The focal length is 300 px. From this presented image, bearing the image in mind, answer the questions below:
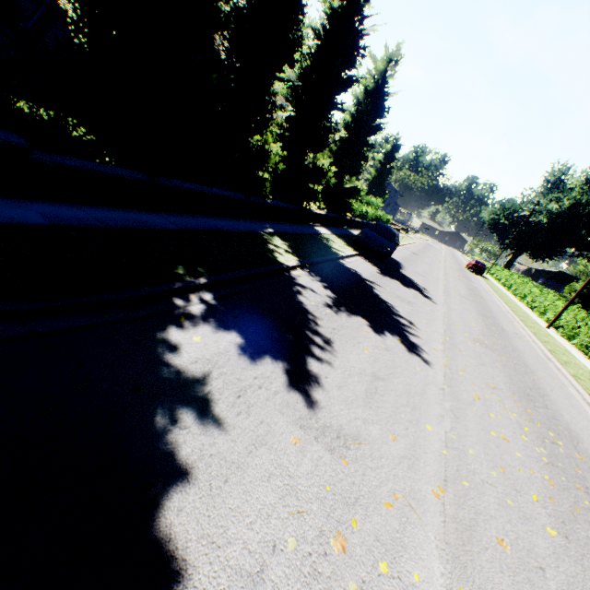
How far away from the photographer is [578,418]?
7121 mm

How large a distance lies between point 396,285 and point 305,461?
400 inches

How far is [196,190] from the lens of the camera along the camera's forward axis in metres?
8.45

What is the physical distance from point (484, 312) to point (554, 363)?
429 centimetres

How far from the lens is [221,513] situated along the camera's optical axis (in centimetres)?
220

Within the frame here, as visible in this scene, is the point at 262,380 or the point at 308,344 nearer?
the point at 262,380

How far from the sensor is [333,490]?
2.74 metres

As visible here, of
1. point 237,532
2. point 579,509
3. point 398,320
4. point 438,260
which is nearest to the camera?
point 237,532

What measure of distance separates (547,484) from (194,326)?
216 inches

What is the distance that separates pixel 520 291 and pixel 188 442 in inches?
1445

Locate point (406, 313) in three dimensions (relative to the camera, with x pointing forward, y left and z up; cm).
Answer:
(890, -335, -57)

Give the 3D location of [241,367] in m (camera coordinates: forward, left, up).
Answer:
(3.74, 0.68, -0.92)

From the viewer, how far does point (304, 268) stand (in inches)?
344

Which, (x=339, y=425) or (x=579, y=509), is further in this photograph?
(x=579, y=509)

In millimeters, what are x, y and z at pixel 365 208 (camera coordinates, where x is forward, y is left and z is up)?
(28188, -6739, 8236)

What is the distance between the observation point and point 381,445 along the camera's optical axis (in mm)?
3525

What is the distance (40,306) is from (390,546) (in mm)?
4076

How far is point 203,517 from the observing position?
6.99 feet

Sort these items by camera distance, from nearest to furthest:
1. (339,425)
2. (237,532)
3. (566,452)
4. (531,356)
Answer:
(237,532) → (339,425) → (566,452) → (531,356)

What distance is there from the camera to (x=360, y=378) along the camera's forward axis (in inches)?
183

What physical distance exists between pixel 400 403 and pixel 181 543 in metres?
3.47

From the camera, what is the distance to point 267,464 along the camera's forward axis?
107 inches

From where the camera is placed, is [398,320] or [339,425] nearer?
[339,425]
